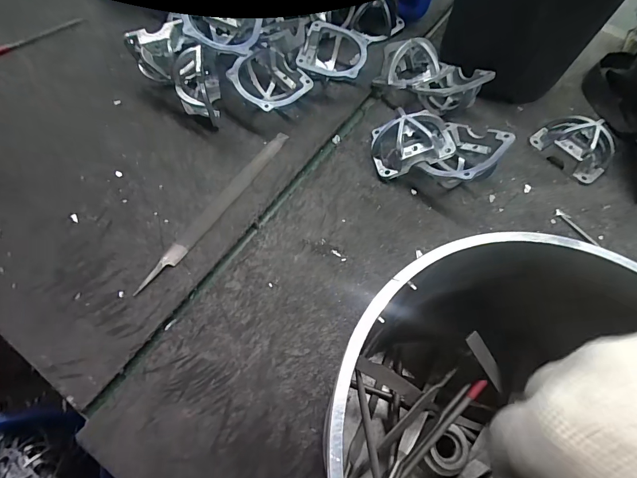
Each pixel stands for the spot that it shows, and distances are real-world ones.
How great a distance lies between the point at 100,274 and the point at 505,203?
427 millimetres

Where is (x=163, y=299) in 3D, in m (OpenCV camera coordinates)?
(-0.145, 0.056, 0.329)

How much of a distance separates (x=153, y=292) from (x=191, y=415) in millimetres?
118

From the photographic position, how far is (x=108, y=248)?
13.92 inches

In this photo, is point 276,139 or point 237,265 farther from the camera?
point 276,139

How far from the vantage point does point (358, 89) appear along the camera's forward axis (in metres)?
0.467

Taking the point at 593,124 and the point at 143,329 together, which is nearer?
the point at 143,329

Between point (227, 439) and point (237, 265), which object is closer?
point (227, 439)

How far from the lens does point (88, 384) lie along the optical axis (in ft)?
0.953

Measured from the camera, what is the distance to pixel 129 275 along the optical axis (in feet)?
1.111

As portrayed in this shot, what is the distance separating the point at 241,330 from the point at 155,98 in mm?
328

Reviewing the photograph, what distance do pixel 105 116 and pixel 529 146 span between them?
0.521 metres

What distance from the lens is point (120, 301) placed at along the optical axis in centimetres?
32.7

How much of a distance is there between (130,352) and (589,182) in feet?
1.670

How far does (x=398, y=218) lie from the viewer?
0.378m

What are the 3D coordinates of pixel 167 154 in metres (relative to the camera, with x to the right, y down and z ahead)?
(-0.179, -0.100, 0.419)

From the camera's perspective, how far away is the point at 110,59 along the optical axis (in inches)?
19.24

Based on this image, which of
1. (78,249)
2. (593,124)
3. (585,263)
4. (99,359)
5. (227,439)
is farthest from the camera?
(593,124)

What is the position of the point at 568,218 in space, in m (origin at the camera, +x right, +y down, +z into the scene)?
(0.268, -0.021, 0.384)

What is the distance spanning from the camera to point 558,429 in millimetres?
115

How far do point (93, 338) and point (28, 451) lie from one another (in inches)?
23.70

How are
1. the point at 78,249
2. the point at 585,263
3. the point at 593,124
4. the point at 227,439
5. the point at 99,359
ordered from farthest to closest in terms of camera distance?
the point at 593,124 → the point at 78,249 → the point at 99,359 → the point at 227,439 → the point at 585,263

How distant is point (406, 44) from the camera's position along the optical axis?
42.2 centimetres
